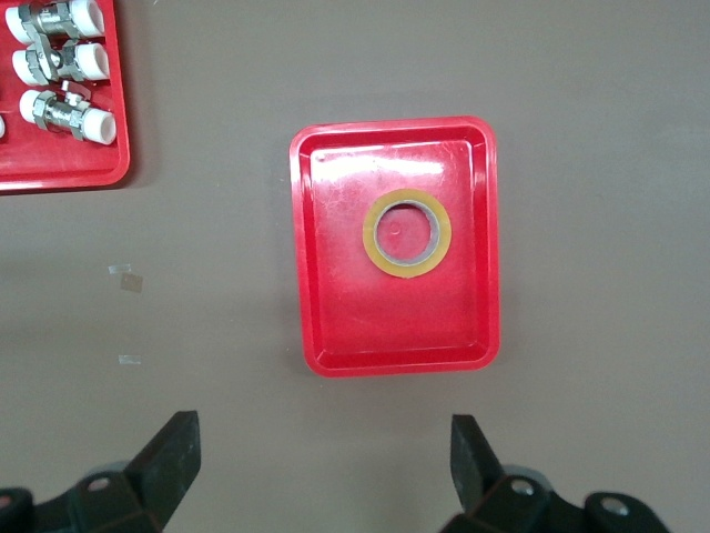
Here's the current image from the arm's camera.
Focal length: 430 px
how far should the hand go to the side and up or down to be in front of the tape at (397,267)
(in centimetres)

Right by 6.5 centimeters, then up by 1.7 centimeters

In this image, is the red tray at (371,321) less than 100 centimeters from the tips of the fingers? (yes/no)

Yes

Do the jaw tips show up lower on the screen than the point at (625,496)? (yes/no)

No

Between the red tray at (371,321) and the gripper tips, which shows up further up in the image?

The red tray at (371,321)

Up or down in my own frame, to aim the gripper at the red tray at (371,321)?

Down

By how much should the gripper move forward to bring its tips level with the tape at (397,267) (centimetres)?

About 38.7 centimeters

